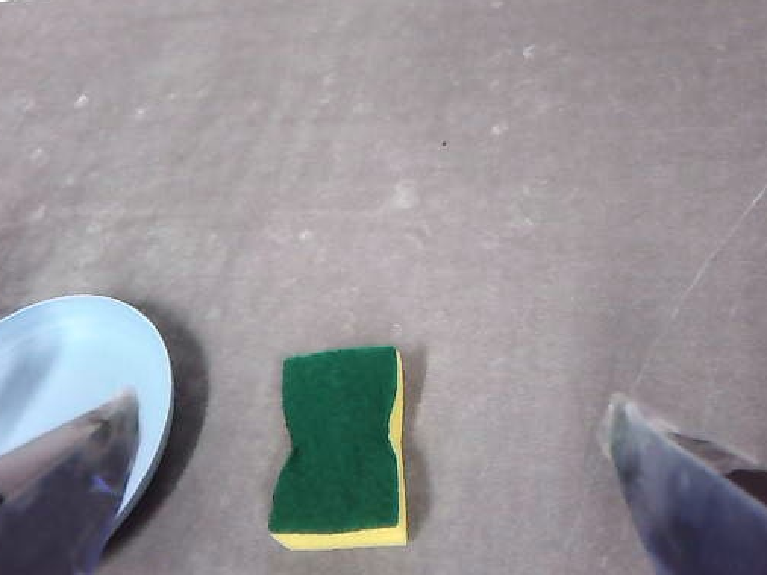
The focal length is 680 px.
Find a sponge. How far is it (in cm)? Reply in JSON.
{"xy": [338, 445], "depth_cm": 35.8}
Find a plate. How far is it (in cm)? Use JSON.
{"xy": [49, 378], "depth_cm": 46.5}
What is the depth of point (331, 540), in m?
0.343
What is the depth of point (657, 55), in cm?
49.9
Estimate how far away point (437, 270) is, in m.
0.442
